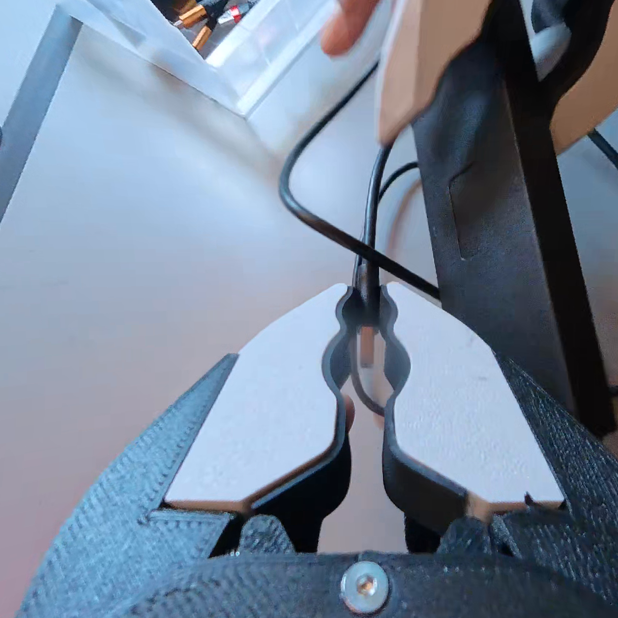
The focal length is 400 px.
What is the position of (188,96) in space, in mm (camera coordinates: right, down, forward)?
(-92, -171, 340)

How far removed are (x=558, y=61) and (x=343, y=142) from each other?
158 millimetres

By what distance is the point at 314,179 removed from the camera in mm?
270

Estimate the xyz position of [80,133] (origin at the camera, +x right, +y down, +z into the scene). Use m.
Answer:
(-0.186, -0.147, 0.370)

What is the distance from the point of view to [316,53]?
0.306 metres

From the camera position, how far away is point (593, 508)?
0.056 meters

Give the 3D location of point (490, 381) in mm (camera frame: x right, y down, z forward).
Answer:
(40, 16, 82)

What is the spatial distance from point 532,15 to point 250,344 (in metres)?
0.296

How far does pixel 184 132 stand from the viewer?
1.074 ft

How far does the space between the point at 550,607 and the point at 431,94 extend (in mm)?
132

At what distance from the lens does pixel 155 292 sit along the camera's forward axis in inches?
11.33

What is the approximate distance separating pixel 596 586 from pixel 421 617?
0.026 metres

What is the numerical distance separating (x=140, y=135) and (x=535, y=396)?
0.357m

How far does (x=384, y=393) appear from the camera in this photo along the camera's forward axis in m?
0.210

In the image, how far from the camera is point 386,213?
24.3 centimetres

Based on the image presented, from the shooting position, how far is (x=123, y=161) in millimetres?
341

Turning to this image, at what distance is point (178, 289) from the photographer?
282mm
